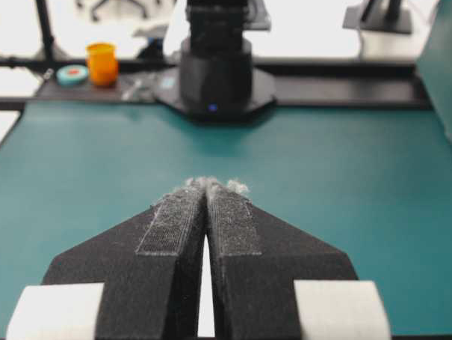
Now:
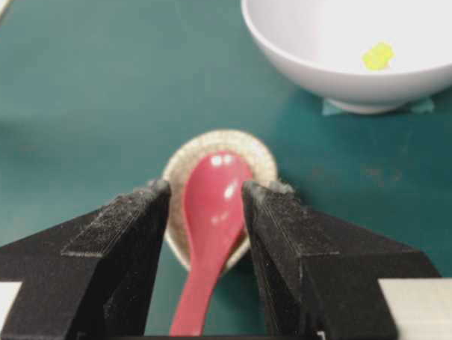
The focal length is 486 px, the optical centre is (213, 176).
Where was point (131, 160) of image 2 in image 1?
out of view
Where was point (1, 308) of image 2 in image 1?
on the gripper
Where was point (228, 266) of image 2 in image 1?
out of view
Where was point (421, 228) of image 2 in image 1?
out of view
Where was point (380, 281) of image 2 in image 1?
on the gripper
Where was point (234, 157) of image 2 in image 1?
out of view
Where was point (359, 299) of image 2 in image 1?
on the gripper
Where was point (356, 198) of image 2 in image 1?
out of view
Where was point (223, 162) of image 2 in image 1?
out of view
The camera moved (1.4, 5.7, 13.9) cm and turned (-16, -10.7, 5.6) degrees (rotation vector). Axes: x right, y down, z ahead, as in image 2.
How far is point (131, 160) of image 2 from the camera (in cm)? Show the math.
Match in image 1: out of view, so can't triangulate
Depth: about 32.0 cm
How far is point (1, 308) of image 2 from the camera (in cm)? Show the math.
Match in image 1: it moves with the camera, so can't triangulate
Depth: about 7.5 cm
